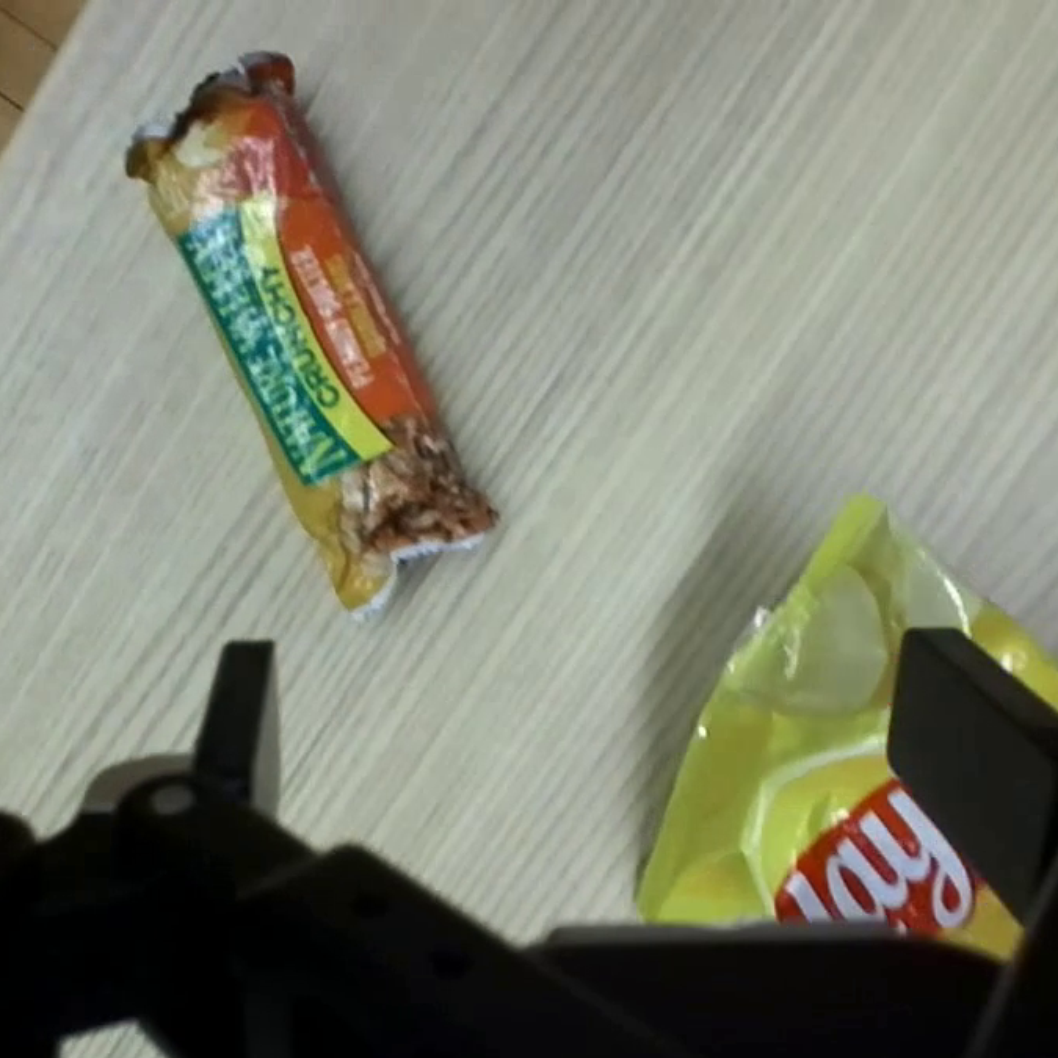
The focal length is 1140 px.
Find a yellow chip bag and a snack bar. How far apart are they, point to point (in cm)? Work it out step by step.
Yellow chip bag: at (817, 786), depth ≈ 25.7 cm
Snack bar: at (312, 337), depth ≈ 26.9 cm
Difference across the image ≈ 15.4 cm
Depth difference = 26.9 - 25.7 = 1.2 cm
Total distance = sqrt(difference across the image^2 + depth difference^2) = sqrt(15.4^2 + 1.2^2) = 15.4 cm
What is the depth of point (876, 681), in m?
0.25
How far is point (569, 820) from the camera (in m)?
0.31
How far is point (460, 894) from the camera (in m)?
0.32
